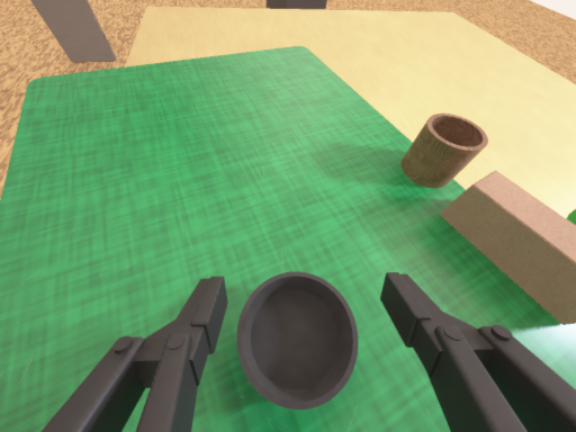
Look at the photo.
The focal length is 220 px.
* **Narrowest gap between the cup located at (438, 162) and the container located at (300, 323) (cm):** 14.7
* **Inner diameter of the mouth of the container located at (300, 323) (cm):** 5.8
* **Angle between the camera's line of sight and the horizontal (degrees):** 57
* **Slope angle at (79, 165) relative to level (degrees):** 0
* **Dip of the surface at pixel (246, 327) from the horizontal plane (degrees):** 78
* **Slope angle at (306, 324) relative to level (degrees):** 0
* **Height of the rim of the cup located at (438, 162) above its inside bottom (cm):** 3.7
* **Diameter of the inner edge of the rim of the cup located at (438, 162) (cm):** 4.1
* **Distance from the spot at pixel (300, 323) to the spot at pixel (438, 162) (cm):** 17.3
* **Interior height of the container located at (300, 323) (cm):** 1.9
